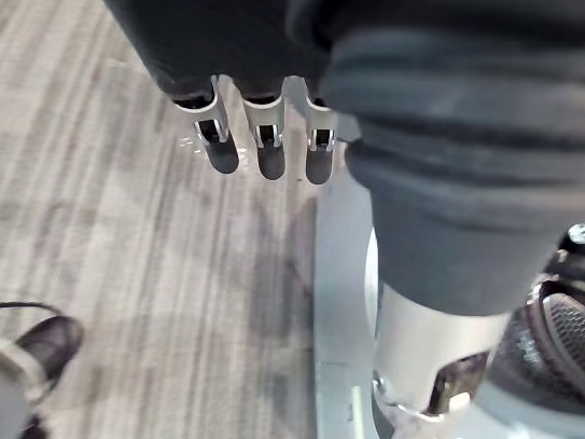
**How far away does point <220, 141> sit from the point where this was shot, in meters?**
0.159 meters

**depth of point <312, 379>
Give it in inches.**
24.2 inches

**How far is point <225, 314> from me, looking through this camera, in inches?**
23.3 inches

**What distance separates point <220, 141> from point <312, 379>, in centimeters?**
57.9 centimeters

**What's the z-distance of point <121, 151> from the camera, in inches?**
24.2 inches

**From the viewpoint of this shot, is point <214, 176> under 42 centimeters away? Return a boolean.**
False

